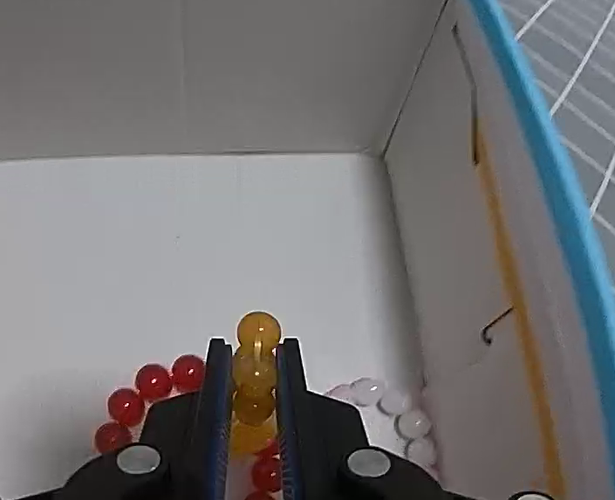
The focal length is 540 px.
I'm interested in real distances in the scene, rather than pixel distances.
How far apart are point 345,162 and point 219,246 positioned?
0.074 metres

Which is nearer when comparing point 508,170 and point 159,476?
point 159,476

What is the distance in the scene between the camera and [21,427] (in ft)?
0.589

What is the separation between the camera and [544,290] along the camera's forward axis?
0.128m

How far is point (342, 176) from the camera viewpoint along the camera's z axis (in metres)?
0.251

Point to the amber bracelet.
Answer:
[256,374]

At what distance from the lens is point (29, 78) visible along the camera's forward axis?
0.604 ft

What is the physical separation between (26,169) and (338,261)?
0.151m

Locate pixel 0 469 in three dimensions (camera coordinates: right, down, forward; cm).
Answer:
(-11.6, 8.7, 17.1)

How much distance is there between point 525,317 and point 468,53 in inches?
3.33

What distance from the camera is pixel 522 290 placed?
0.138m

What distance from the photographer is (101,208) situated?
22.6 centimetres

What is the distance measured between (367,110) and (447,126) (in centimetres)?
5.4

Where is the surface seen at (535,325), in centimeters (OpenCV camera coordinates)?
(6.0, 2.0, 13.2)

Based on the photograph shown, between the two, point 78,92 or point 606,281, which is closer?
point 606,281

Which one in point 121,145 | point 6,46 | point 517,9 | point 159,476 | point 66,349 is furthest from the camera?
point 517,9

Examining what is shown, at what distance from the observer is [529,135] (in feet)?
0.432

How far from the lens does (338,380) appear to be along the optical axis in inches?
8.23
